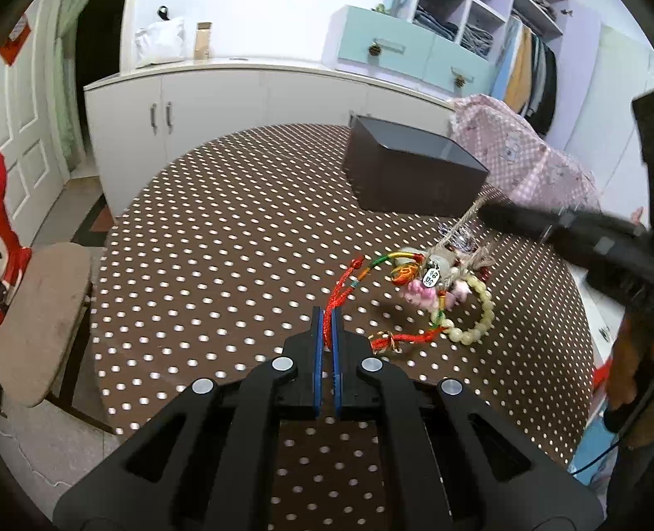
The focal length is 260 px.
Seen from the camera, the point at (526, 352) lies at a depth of 15.8 cm.
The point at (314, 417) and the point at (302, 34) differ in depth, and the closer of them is the point at (314, 417).
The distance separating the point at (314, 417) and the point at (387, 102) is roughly 99.6 cm.
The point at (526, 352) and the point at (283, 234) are 22.5 cm apart.
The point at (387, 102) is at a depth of 79.4 cm.
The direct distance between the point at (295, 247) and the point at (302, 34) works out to 127.6 cm.
